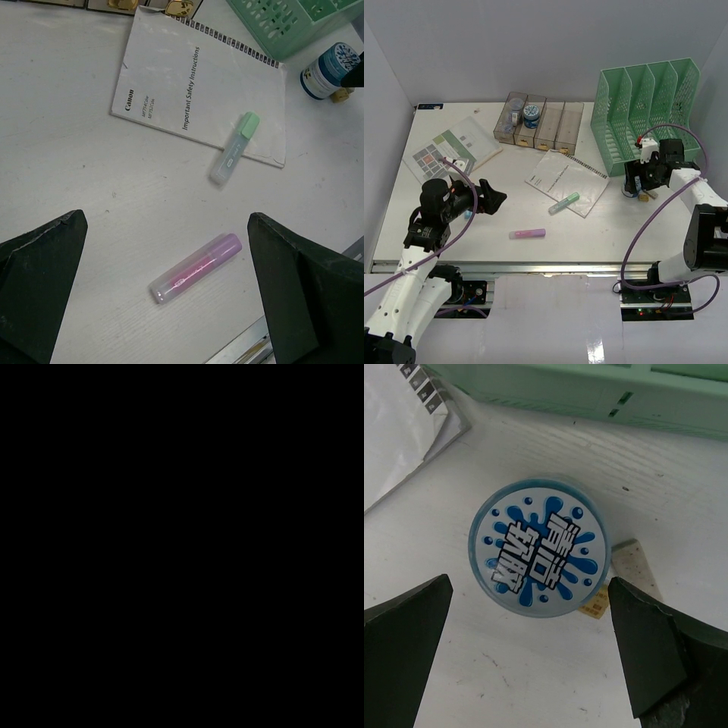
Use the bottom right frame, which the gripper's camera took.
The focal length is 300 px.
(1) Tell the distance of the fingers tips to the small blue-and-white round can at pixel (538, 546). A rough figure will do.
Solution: The gap is 3 centimeters.
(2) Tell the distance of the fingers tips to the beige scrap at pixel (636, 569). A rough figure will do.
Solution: The gap is 8 centimeters.
